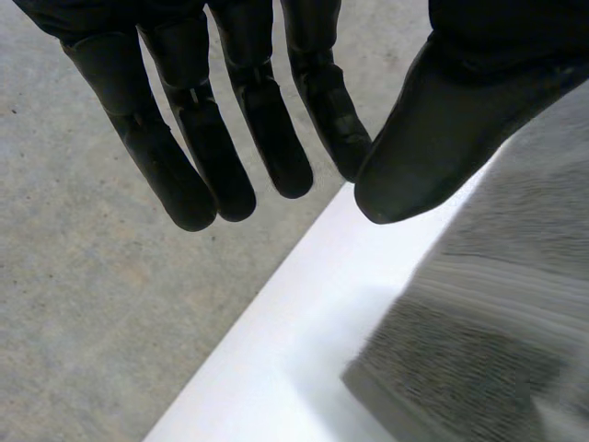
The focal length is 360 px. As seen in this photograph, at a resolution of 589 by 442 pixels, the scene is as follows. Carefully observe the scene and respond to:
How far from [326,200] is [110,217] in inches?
11.89

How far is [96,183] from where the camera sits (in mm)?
451

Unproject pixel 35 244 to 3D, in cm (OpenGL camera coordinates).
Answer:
(-31.0, -2.4, -42.7)

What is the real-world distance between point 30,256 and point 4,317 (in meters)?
0.074

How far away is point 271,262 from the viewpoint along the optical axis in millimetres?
529

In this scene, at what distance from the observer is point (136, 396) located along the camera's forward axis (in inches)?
18.25

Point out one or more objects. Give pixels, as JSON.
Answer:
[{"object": "towel", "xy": [496, 323]}]

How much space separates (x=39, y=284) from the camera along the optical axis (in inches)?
16.84

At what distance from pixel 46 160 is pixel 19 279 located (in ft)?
0.473

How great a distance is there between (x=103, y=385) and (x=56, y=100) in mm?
357

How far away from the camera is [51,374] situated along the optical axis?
1.416 feet

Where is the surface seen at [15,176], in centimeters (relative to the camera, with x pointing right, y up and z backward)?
(-32.9, 5.6, -42.0)

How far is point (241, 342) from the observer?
1.434 feet

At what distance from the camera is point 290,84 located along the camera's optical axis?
54.4 centimetres

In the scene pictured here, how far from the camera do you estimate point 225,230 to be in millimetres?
507
